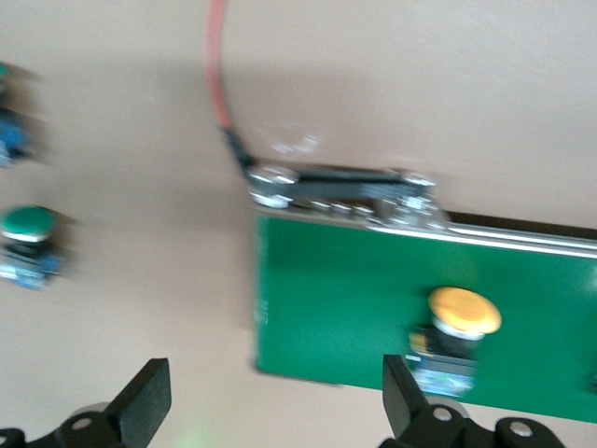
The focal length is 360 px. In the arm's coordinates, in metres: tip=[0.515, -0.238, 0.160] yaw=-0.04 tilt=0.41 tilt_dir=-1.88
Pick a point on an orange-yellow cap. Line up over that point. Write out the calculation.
Orange-yellow cap: pixel (461, 308)
Where the gripper would land: (302, 249)
Offset right in the picture ≈ 0.112 m
Offset up in the picture ≈ -0.036 m
Picture right, in the arm's axes = (cos(yaw), sin(yaw)) = (cos(-0.04), sin(-0.04)) = (0.999, -0.040)
Picture up, in the arm's axes = (-sin(yaw), cos(yaw)) = (0.040, 0.999)
Move = offset right × picture right + offset up × picture up = 0.112 × (0.999, -0.040) + (-0.036) × (0.040, 0.999) = (0.110, -0.040) m
Goal = tip + move = (0.515, -0.238) + (0.110, -0.040) = (0.625, -0.278) m
Distance to move = √(0.110² + (-0.040)²) = 0.117 m
Lined up before moving (within 0.02 m)? 0.117 ≥ 0.02, so no
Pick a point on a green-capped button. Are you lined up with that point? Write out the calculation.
Green-capped button: pixel (32, 223)
Where the gripper would land: (302, 249)
Offset right in the picture ≈ -0.254 m
Offset up in the picture ≈ -0.014 m (measured parallel to the ground, though from here the point appears above the landing spot)
Picture right, in the arm's axes = (cos(yaw), sin(yaw)) = (cos(-0.04), sin(-0.04)) = (0.999, -0.040)
Picture up, in the arm's axes = (-sin(yaw), cos(yaw)) = (0.040, 0.999)
Move = offset right × picture right + offset up × picture up = -0.254 × (0.999, -0.040) + (-0.014) × (0.040, 0.999) = (-0.254, -0.004) m
Goal = tip + move = (0.515, -0.238) + (-0.254, -0.004) = (0.261, -0.242) m
Distance to move = √((-0.254)² + (-0.004)²) = 0.254 m
Lined up (within 0.02 m)? 0.254 ≥ 0.02, so no
